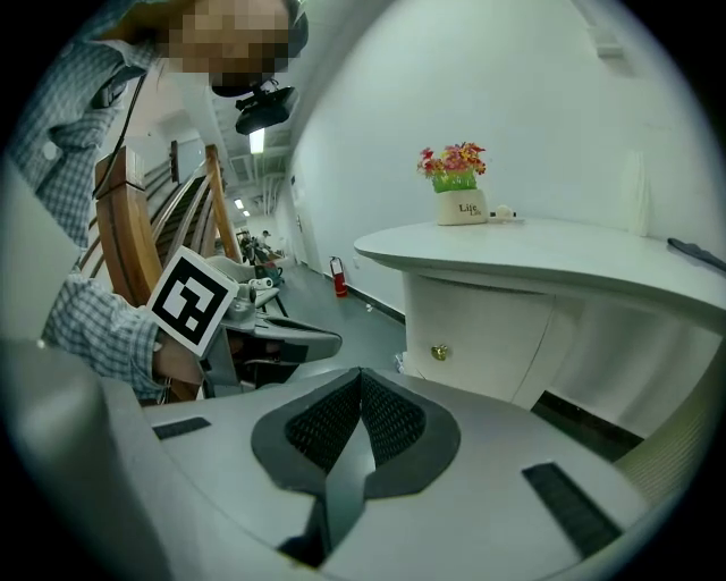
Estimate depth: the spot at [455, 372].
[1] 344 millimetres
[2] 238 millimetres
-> 2
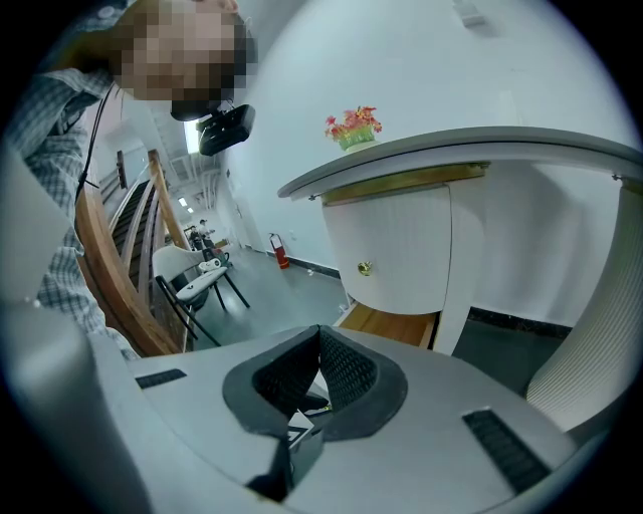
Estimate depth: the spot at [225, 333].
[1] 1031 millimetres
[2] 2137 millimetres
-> 1
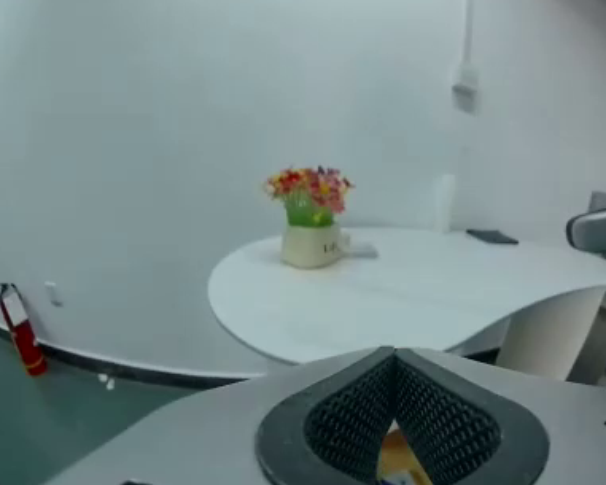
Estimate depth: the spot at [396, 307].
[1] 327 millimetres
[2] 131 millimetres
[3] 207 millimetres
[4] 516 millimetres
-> 1
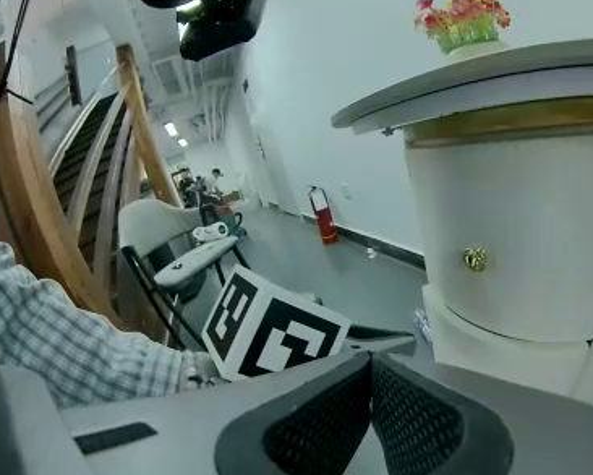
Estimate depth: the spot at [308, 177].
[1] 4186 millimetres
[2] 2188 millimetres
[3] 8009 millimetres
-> 2
